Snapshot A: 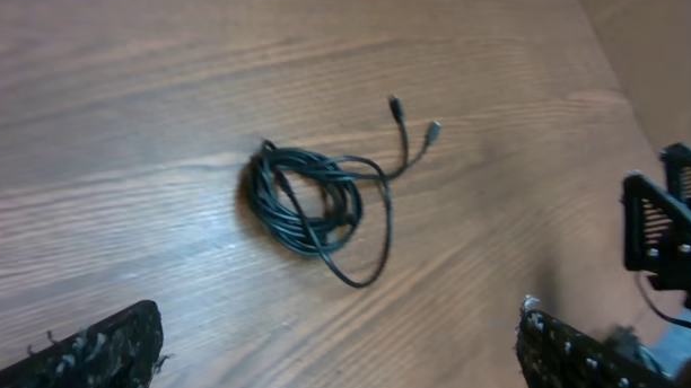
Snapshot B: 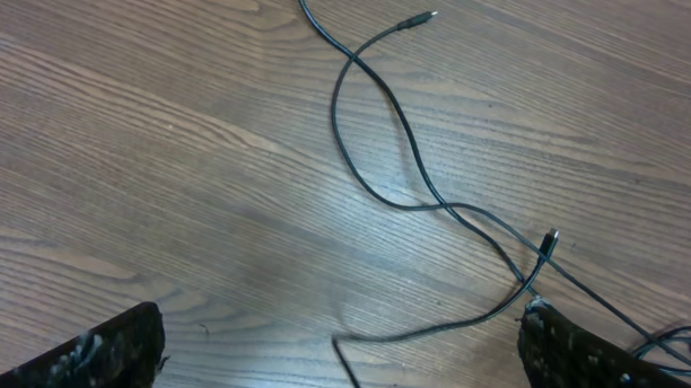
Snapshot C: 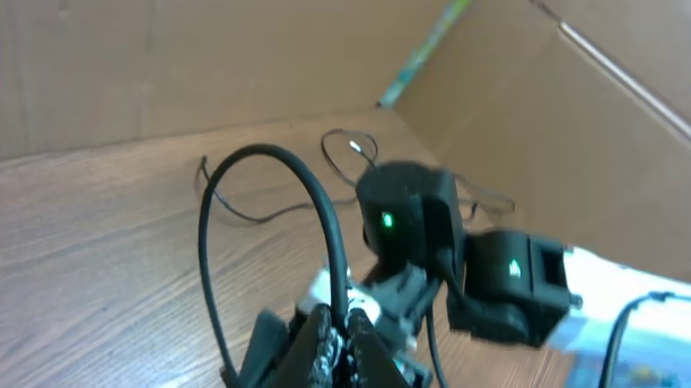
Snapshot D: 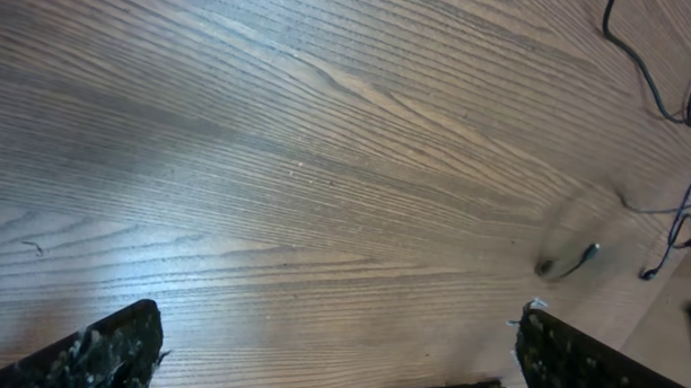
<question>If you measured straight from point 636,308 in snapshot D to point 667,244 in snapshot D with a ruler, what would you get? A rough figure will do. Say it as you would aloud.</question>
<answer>Six inches.</answer>
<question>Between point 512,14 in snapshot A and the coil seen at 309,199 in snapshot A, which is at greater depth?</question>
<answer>Point 512,14 in snapshot A.</answer>
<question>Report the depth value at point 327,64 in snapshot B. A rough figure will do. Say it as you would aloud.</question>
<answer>Fourteen inches.</answer>
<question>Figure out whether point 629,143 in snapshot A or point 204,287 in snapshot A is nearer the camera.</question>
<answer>Point 204,287 in snapshot A.</answer>
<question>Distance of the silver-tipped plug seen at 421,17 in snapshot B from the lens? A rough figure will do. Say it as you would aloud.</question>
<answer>Fifteen inches.</answer>
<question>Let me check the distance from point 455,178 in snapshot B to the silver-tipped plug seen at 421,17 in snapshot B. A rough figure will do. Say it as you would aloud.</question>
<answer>Seven inches.</answer>
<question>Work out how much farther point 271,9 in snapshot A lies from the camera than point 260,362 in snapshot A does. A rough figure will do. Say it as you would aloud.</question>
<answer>Four inches.</answer>
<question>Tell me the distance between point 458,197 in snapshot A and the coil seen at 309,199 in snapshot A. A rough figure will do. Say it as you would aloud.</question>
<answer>Eight inches.</answer>
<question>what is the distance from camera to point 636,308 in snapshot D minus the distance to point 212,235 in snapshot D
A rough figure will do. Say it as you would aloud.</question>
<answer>Eighteen inches.</answer>
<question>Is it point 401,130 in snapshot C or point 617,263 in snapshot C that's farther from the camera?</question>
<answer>Point 401,130 in snapshot C.</answer>
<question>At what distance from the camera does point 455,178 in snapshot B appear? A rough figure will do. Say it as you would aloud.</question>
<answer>Fifteen inches.</answer>
